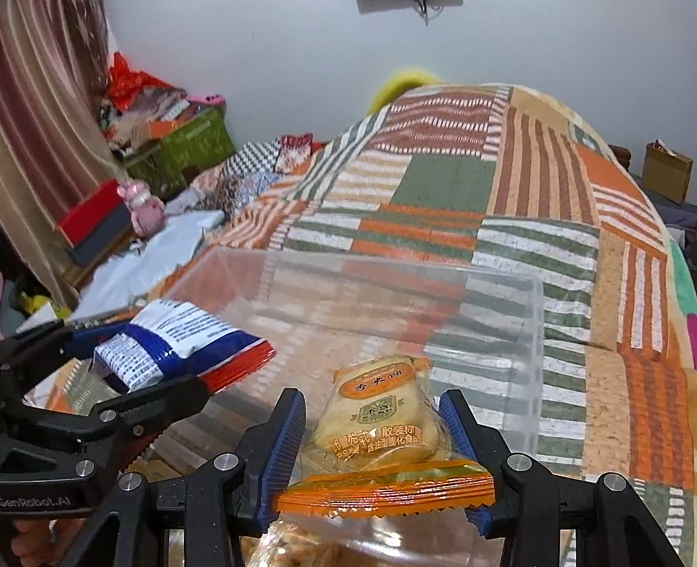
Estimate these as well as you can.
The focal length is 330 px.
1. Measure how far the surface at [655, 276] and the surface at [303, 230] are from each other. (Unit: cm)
39.3
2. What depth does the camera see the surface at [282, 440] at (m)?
0.083
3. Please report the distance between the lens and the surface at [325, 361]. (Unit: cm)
25.3
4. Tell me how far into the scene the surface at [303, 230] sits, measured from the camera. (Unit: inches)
14.5
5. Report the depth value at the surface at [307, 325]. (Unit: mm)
294
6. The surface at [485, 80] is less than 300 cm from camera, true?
yes
